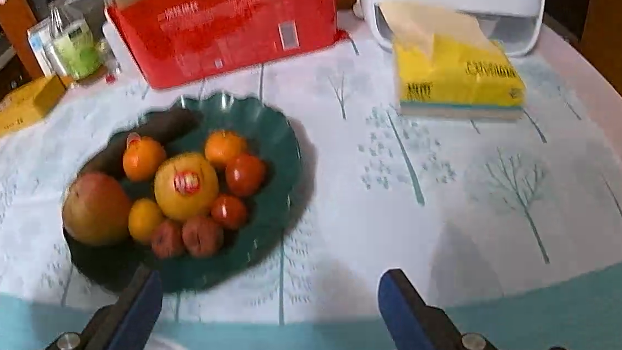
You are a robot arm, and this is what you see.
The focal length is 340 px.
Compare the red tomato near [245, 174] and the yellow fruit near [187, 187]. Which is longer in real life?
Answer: the yellow fruit
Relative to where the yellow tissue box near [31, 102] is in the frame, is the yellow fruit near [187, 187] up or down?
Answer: down
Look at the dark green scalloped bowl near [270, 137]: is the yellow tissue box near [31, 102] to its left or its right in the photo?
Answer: left
